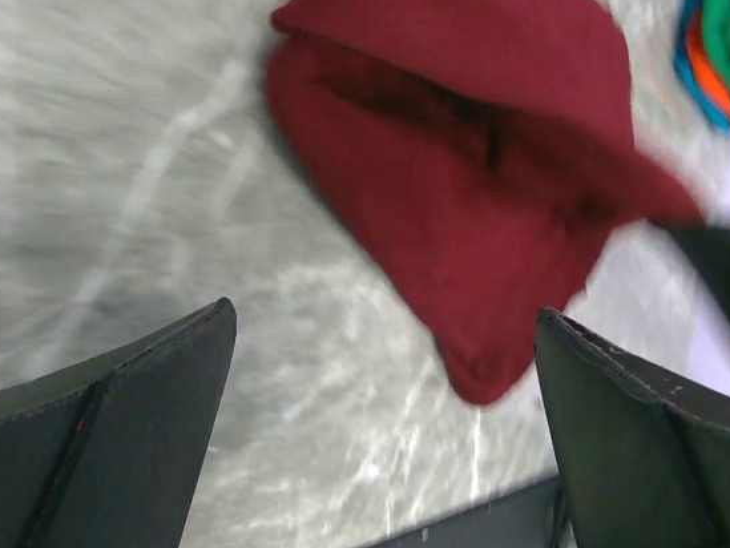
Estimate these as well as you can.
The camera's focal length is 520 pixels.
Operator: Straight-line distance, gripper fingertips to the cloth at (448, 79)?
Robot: 11.4 centimeters
